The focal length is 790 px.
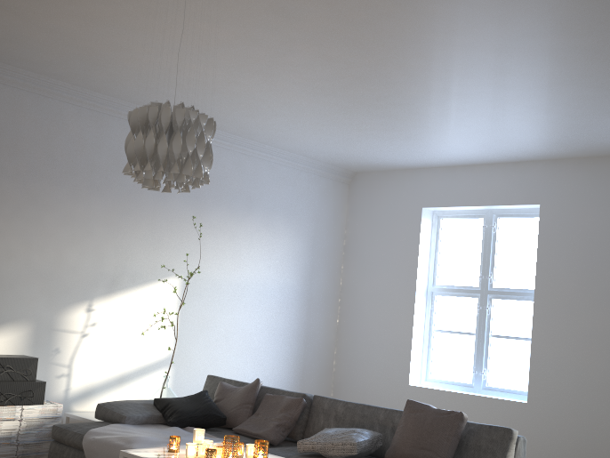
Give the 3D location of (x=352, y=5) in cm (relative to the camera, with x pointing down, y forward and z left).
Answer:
(-108, 386, -23)

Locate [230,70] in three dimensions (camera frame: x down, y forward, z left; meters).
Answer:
(-1.01, 5.08, 0.48)

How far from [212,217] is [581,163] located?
10.4 ft

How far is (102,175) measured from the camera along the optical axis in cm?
604

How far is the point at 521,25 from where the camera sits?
155 inches

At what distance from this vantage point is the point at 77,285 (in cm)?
586

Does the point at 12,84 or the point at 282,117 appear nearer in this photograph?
the point at 12,84

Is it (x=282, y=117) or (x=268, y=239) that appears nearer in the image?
(x=282, y=117)

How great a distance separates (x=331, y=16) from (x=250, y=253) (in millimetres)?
3506

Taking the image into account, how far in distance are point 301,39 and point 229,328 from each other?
10.9 ft

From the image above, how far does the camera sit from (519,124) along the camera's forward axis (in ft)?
19.0

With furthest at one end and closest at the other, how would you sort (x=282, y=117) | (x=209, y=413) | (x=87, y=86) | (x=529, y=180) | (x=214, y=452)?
(x=529, y=180), (x=282, y=117), (x=87, y=86), (x=209, y=413), (x=214, y=452)

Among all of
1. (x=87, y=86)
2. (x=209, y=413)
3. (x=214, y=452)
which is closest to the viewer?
(x=214, y=452)

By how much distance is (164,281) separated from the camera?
6212mm

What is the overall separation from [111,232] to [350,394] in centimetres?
315

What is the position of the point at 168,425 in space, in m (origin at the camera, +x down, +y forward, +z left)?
(1.34, 5.33, 0.93)

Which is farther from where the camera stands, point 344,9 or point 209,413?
point 209,413

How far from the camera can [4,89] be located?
545cm

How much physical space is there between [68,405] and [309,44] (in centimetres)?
323

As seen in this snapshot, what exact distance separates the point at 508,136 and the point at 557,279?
4.50 ft

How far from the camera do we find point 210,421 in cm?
529

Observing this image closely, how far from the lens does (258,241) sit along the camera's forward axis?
24.0 feet

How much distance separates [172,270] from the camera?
6.53 m
